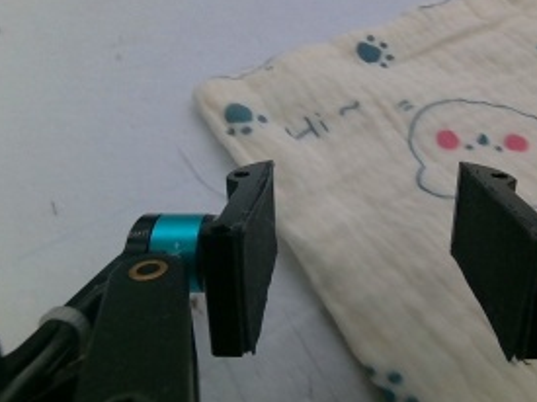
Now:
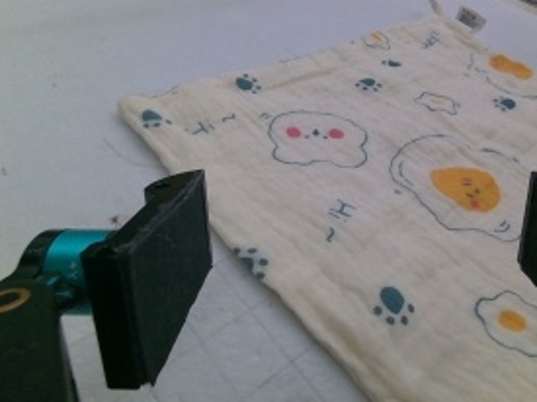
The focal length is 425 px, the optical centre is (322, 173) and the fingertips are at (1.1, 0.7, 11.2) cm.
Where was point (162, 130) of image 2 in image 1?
[255, 140]
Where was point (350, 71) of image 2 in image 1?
[526, 21]
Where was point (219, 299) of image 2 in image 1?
out of view
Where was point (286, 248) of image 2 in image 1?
[446, 374]
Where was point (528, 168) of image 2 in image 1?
out of view
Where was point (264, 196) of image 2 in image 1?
[407, 258]
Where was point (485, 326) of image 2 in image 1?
out of view
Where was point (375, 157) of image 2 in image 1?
out of view
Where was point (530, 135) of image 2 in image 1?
out of view
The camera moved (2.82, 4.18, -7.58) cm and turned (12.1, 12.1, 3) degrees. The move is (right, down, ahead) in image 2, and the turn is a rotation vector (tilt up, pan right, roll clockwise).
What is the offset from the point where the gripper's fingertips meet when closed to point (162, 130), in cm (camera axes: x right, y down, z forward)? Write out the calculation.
Match in image 1: (255, 140)
Lens distortion: small
Corrected for the turn = (255, 140) rotated by (-12.1, -12.1, -3) degrees = (158, 237)
Parallax in y = 237 − 130 = 107 px
Pixels from centre = 237 − 173 = 64 px
Depth = (focal length × move down − pixels from centre × move ahead) ÷ parallax = (425 × 4.18 − 64 × (-7.58)) ÷ 107 = (1776.5 − (-485.12)) ÷ 107 = 2261.62 ÷ 107 = 21.1 cm
Right of the camera = (x − centre x) × depth ÷ focal length = (162 − 322) × 21.1 ÷ 425 = -7.9 cm
Down from the camera = (y − centre y) × depth ÷ focal length = (130 − 173) × 21.1 ÷ 425 = -2.1 cm
From the fingertips = (right, down, depth) − fingertips = (-7.9, -2.1, 21.1) − (1.1, 0.7, 11.2) = (-9.0, -2.8, 9.9) cm
Between the fingers? no
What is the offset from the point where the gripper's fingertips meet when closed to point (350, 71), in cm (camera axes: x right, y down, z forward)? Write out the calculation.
Match in image 1: (526, 21)
Lens distortion: small
Corrected for the turn = (526, 21) rotated by (-12.1, -12.1, -3) degrees = (412, 117)
Parallax in x = 412 − 350 = 62 px
Pixels from centre = 412 − 322 = 90 px
Depth = (focal length × move right − pixels from centre × move ahead) ÷ parallax = (425 × 2.82 − 90 × (-7.58)) ÷ 62 = (1198.5 − (-682.2)) ÷ 62 = 1880.7 ÷ 62 = 30.3 cm
Right of the camera = (x − centre x) × depth ÷ focal length = (350 − 322) × 30.3 ÷ 425 = 2.0 cm
Down from the camera = (y − centre y) × depth ÷ focal length = (71 − 173) × 30.3 ÷ 425 = -7.3 cm
From the fingertips = (right, down, depth) − fingertips = (2.0, -7.3, 30.3) − (1.1, 0.7, 11.2) = (0.9, -8.0, 19.1) cm
Between the fingers? no
